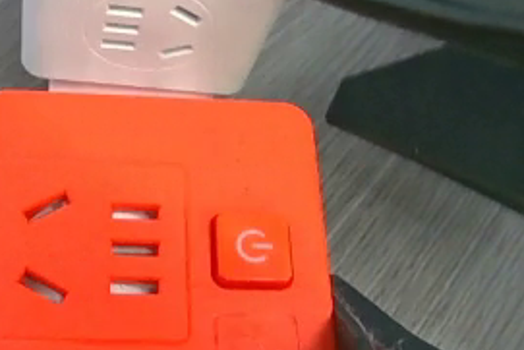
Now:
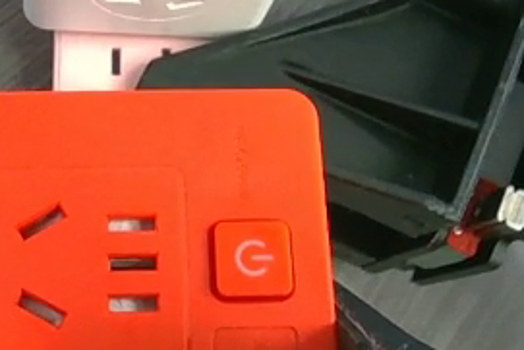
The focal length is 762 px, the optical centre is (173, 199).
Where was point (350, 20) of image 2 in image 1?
moved
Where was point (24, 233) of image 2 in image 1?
moved
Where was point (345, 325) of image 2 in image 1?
on the gripper
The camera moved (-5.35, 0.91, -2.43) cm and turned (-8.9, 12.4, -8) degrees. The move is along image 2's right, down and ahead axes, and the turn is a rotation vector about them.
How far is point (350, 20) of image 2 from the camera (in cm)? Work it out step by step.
Same point in image 1: it moved, so can't triangulate
Depth by eye ~ 18.6 cm
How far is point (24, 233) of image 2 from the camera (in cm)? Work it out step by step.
Same point in image 1: it moved, so can't triangulate
Depth by eye ~ 12.0 cm
